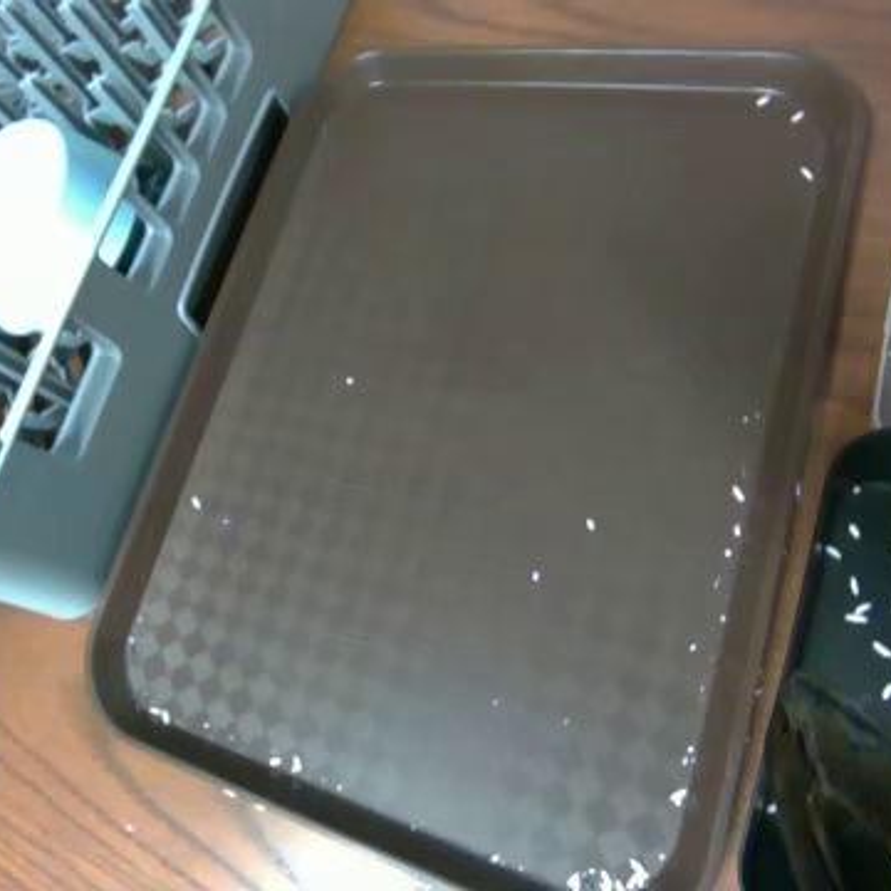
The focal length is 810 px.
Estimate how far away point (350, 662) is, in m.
0.37
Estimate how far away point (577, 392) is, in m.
0.38
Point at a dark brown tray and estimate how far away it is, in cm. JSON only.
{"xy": [498, 399], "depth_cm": 38.8}
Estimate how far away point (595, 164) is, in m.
0.41
